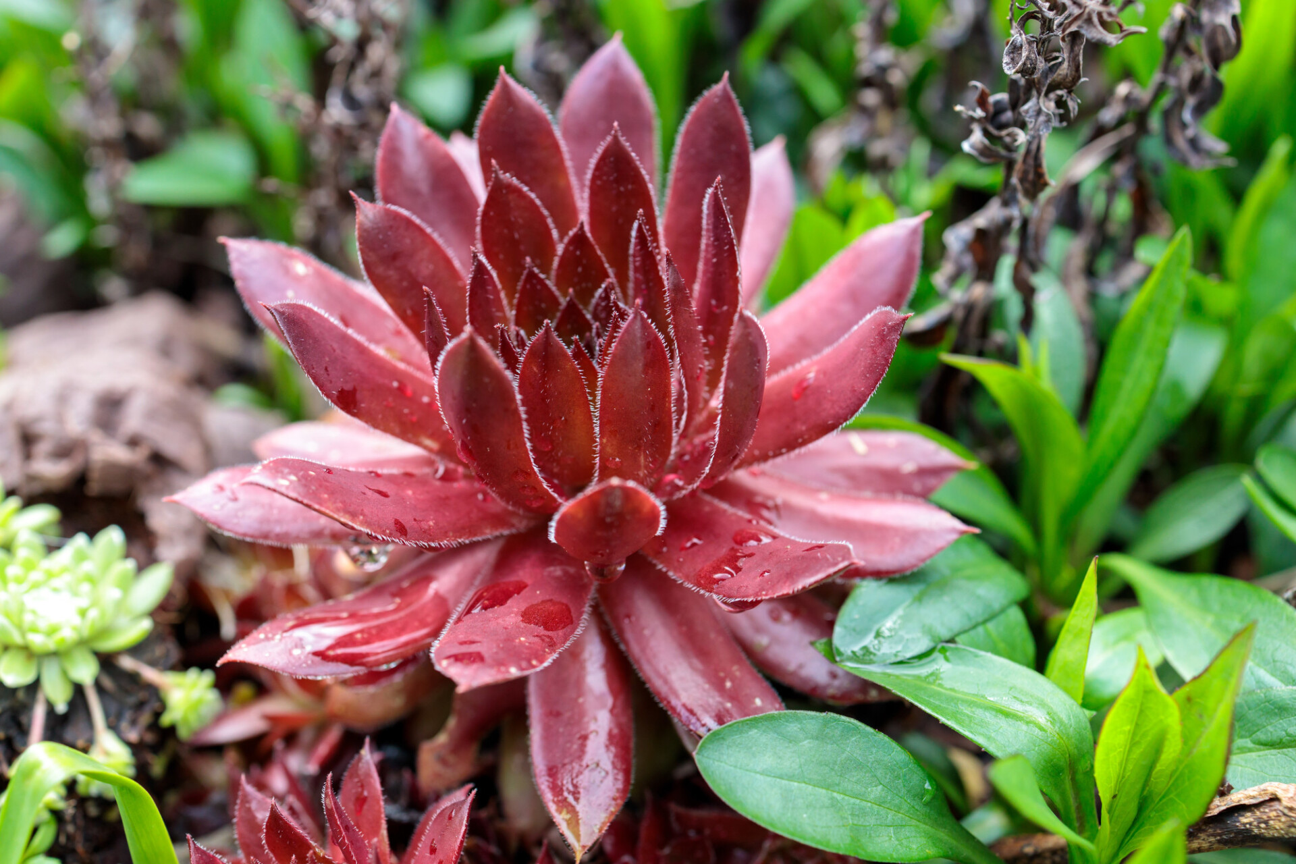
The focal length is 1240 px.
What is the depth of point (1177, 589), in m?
0.192
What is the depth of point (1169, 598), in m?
0.190
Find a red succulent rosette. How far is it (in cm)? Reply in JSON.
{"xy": [584, 422], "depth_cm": 17.0}
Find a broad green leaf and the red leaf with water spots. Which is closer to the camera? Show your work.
Broad green leaf: pixel (1133, 366), depth: about 20.0 cm
Red leaf with water spots: pixel (368, 619), depth: about 17.3 cm
Comparison: 17.3 < 20.0
Closer to the camera: red leaf with water spots
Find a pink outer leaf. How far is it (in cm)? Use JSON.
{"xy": [394, 503], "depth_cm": 16.9}
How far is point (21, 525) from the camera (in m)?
0.206
